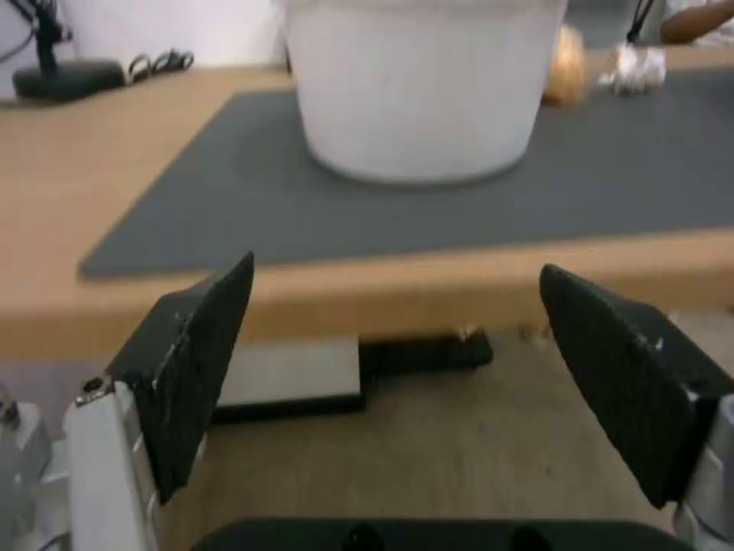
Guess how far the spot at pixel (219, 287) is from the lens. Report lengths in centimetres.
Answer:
10 cm.
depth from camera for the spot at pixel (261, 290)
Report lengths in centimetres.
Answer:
18 cm.
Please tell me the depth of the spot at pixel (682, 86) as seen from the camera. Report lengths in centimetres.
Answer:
47 cm.
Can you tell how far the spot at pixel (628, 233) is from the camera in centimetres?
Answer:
20 cm.
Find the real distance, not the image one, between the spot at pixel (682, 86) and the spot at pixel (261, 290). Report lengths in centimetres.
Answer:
57 cm.
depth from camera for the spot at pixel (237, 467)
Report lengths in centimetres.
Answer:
106 cm.
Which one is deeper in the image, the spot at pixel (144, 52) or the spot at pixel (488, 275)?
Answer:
The spot at pixel (144, 52).
